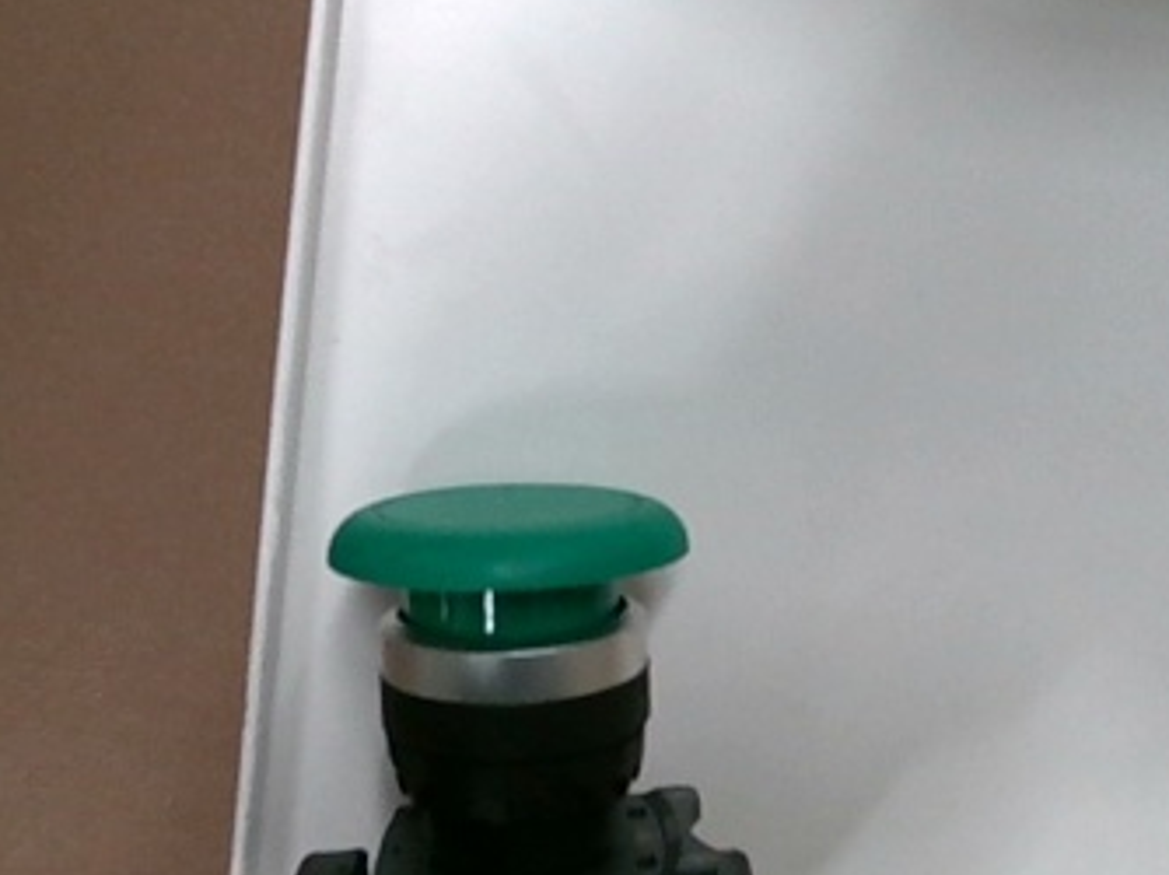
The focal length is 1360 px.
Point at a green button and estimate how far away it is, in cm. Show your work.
Position in the image: (491, 565)
Opposite edges: (334, 567), (656, 567)
Apparent size = 656 − 334 = 322 px
Real size ≈ 3.3 cm
Depth = focal length × real size / apparent size = 1360 × 3.3 / 322 = 13.9 cm
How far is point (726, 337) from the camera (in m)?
0.16
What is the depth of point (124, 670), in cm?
25.0
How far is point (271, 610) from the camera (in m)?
0.16
